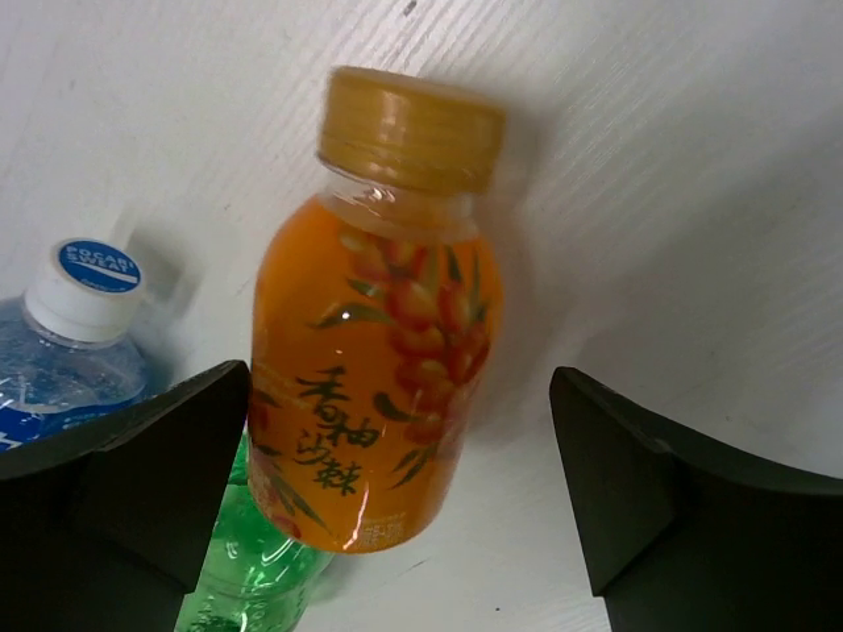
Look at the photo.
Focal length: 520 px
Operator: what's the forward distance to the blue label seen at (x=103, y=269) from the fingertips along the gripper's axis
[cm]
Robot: 3.8 centimetres
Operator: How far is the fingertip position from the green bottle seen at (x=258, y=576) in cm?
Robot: 8.3 centimetres
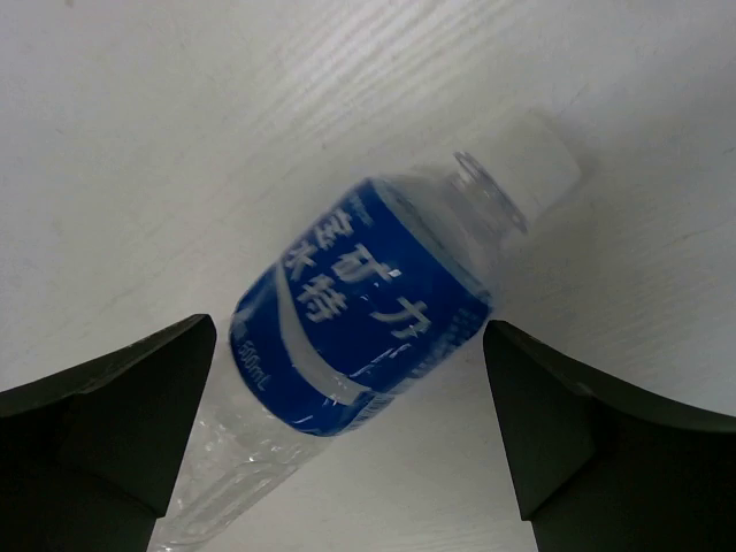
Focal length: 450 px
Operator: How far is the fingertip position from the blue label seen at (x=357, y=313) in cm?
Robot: 2.1 centimetres
